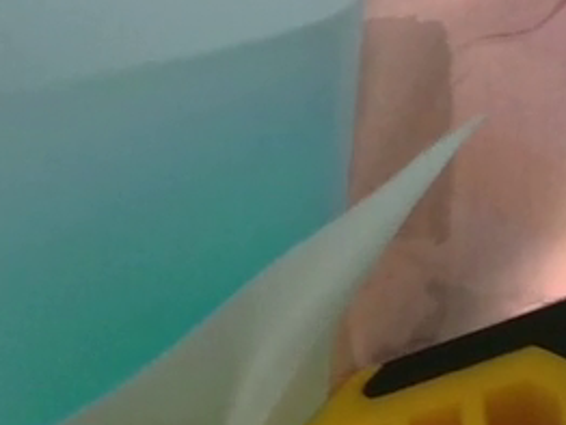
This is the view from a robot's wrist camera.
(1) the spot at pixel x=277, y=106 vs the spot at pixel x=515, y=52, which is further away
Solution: spot at pixel x=515, y=52
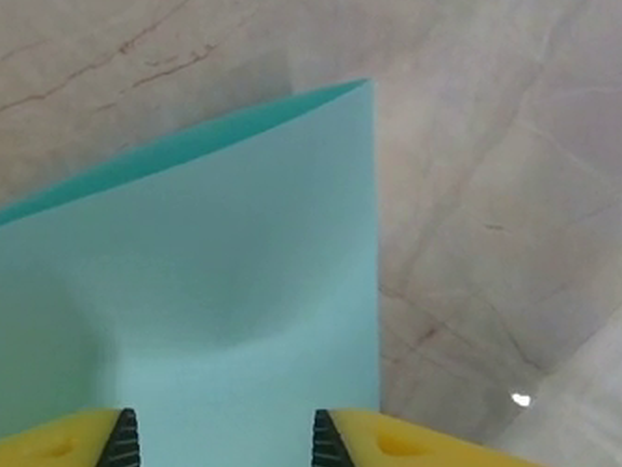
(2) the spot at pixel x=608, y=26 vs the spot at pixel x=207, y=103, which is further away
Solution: spot at pixel x=608, y=26
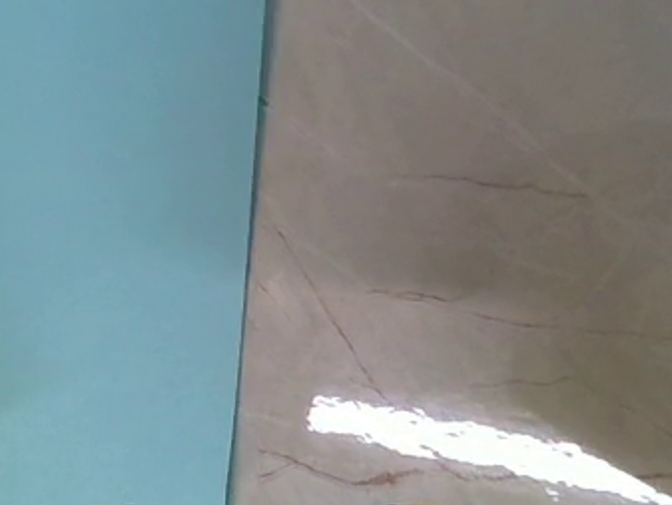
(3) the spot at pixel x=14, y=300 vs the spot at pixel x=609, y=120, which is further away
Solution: spot at pixel x=14, y=300
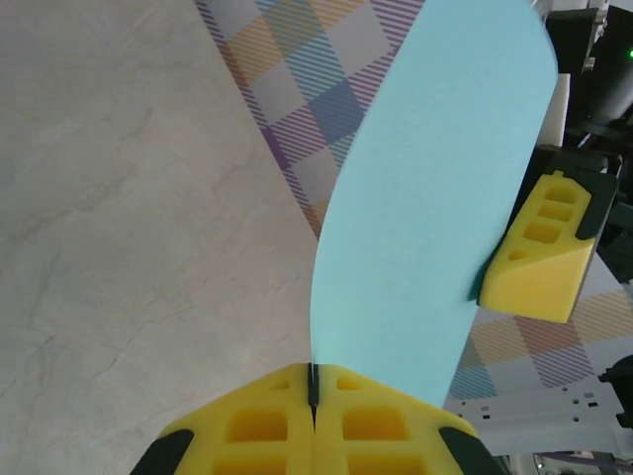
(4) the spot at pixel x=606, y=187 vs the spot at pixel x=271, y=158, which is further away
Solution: spot at pixel x=271, y=158
